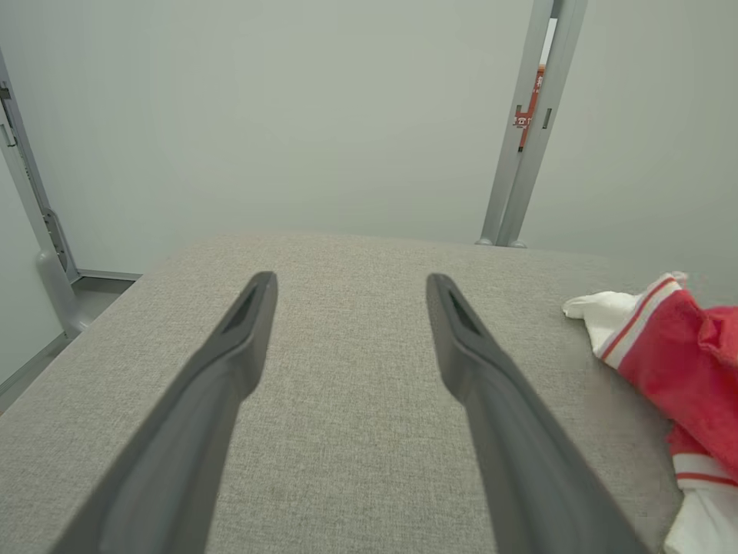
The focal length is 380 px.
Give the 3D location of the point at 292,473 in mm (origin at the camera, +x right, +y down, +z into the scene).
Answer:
(-44, 113, 214)

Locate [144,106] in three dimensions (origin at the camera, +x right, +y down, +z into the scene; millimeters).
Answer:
(-426, -325, 668)

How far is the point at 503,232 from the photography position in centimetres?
79.2

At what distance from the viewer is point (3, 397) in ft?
1.815

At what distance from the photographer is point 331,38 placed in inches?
24.09

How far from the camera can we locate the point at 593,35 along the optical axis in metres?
0.604

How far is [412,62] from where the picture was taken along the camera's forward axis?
629 millimetres

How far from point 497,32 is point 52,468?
760 mm

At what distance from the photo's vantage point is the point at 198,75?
0.641 meters

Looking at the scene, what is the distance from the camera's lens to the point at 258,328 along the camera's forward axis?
0.286 feet

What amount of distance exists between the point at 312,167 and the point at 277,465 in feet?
1.987

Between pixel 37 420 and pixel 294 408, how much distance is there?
17.7 cm

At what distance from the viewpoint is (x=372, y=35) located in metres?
0.609

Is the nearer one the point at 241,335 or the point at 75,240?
the point at 241,335

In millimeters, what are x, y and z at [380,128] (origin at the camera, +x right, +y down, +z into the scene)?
(21, -272, 686)

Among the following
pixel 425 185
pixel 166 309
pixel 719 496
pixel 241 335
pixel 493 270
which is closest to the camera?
pixel 241 335

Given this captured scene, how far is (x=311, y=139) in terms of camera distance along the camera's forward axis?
698mm

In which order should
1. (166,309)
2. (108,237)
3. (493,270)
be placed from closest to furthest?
1. (166,309)
2. (493,270)
3. (108,237)

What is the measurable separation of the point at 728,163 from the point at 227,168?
3.089 ft

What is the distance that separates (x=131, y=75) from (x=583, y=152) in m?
0.842

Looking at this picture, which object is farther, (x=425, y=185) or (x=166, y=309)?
(x=425, y=185)

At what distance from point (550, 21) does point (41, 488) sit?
0.826 m

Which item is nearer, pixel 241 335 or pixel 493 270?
pixel 241 335
